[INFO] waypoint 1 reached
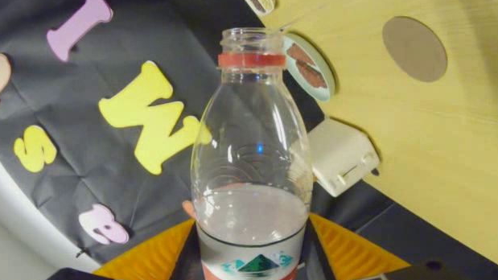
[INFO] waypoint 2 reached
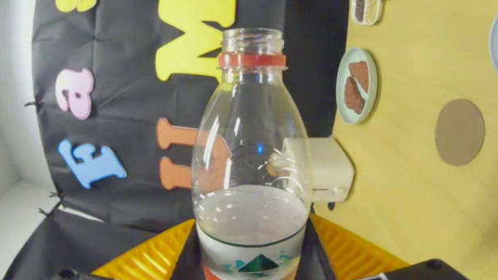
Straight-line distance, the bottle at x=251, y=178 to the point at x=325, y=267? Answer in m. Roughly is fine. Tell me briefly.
Straight line: 0.05 metres.
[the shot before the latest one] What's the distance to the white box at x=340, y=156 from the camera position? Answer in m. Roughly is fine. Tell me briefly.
That's 0.56 metres.
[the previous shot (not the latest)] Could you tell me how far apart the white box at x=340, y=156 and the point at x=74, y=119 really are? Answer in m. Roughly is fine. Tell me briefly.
Estimated: 0.92 metres.
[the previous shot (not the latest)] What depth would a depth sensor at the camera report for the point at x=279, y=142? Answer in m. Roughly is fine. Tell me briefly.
Close to 0.10 metres.
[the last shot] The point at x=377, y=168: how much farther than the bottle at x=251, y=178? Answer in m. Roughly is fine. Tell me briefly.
Depth difference is 0.41 metres.
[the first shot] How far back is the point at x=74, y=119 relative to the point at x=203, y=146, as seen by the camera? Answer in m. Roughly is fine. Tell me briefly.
That's about 0.74 metres.
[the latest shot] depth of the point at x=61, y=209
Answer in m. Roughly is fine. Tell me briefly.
It's 1.12 metres away.
